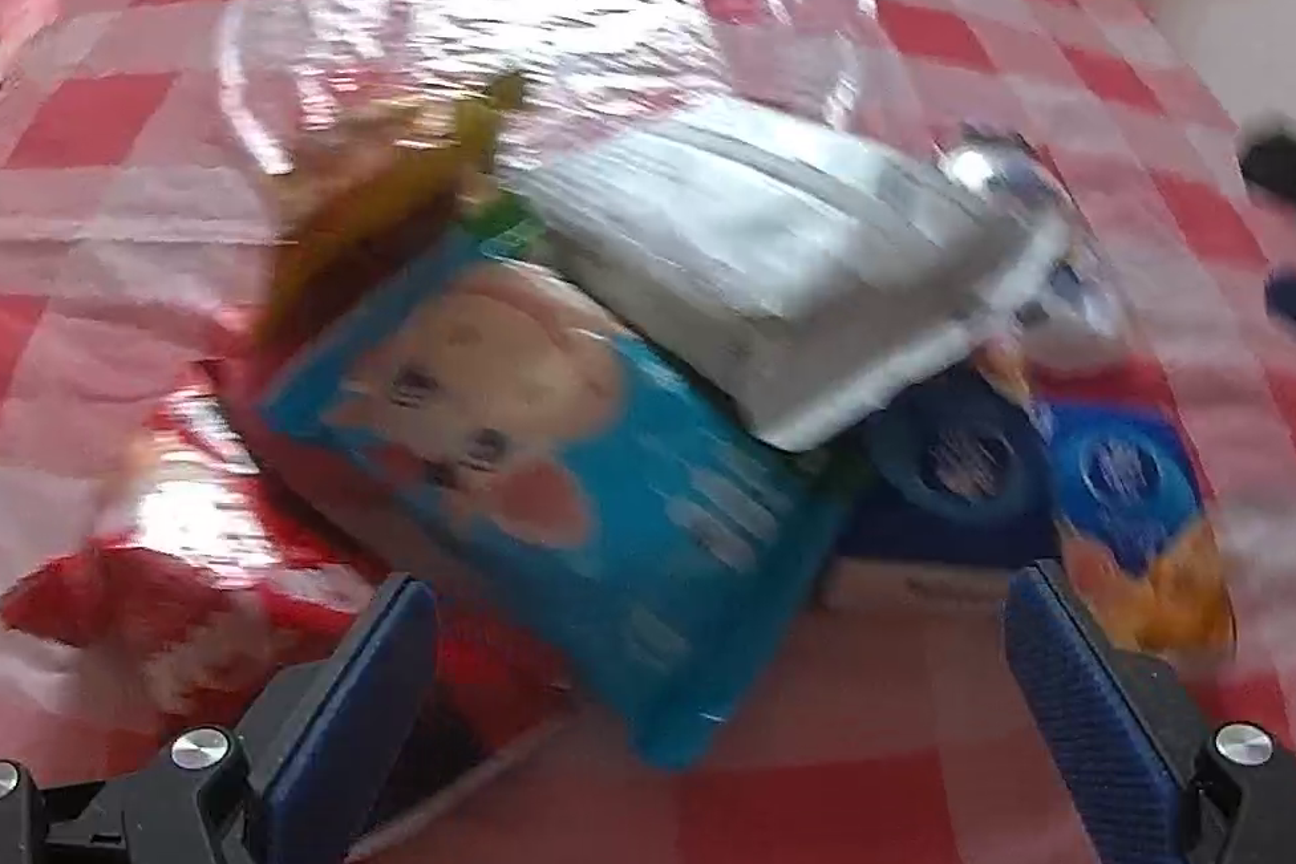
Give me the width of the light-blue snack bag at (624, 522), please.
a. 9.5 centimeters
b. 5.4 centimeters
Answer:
b.
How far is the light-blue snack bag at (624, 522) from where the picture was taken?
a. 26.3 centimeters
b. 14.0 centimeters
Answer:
b.
